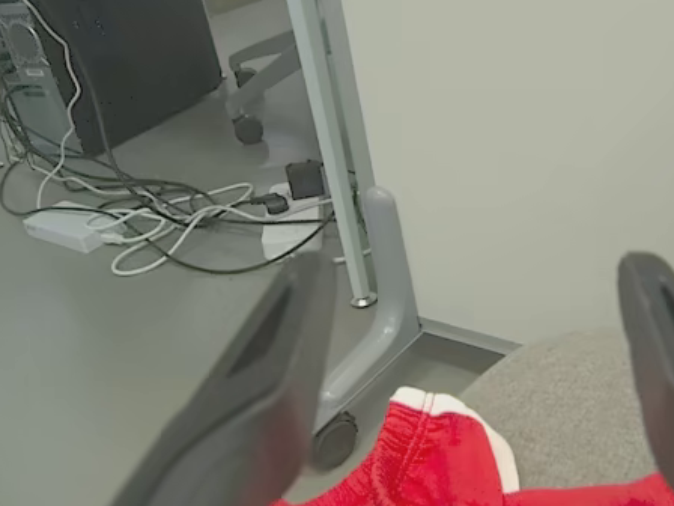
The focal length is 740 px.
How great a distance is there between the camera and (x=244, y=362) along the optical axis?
8.8 cm

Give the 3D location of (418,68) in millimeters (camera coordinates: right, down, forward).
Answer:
(79, -176, 700)

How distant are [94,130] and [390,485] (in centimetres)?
163.3

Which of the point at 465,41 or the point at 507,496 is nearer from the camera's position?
the point at 507,496

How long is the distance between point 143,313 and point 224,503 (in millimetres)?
1166

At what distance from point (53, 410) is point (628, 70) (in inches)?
33.51

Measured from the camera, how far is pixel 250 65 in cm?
197.6

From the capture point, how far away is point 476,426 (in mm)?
285

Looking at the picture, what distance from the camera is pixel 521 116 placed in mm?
647

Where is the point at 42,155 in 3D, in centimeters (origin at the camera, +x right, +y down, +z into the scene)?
(-64.5, -22.0, 180.9)

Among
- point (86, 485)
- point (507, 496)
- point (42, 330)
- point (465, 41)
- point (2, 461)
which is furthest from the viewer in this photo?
point (42, 330)

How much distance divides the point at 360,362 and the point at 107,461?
325mm

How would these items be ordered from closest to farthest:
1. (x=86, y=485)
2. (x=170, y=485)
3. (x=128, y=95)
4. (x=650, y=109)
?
(x=170, y=485)
(x=650, y=109)
(x=86, y=485)
(x=128, y=95)

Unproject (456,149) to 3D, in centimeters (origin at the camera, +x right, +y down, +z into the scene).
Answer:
(11.8, -10.2, 71.9)

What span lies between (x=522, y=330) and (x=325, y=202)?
60.9 centimetres

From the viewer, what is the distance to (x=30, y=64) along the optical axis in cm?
170.7

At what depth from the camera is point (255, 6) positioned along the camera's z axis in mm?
2667

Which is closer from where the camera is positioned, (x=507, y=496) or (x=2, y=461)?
(x=507, y=496)

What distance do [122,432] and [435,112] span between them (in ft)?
1.850

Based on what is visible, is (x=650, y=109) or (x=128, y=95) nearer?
(x=650, y=109)

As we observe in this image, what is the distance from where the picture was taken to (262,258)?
1244mm

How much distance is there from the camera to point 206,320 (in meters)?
1.145

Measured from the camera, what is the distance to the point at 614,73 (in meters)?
0.564
